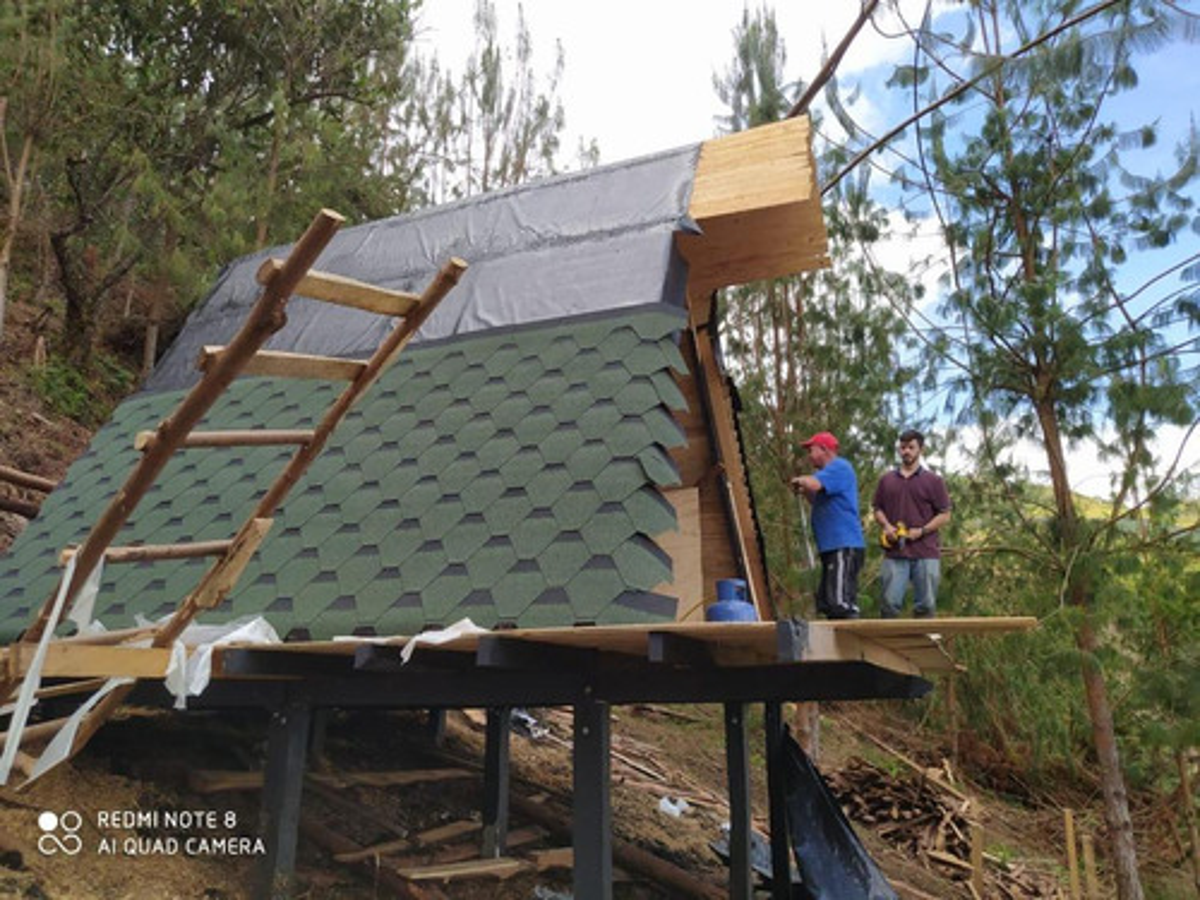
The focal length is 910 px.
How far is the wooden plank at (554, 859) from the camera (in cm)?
758.2
